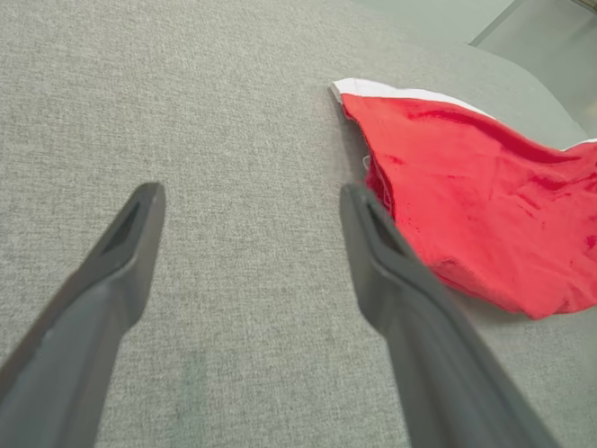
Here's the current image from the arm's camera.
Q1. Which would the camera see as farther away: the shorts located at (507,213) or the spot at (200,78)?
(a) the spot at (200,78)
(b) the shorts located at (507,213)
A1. (b) the shorts located at (507,213)

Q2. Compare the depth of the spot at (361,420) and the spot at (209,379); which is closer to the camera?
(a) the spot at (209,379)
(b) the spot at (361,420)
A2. (a) the spot at (209,379)

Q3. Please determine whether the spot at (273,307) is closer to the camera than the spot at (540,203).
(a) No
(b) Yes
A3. (b) Yes

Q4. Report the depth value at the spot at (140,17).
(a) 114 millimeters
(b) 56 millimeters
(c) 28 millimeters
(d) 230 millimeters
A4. (d) 230 millimeters

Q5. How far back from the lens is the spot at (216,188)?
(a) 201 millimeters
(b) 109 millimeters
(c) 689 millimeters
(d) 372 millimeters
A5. (a) 201 millimeters

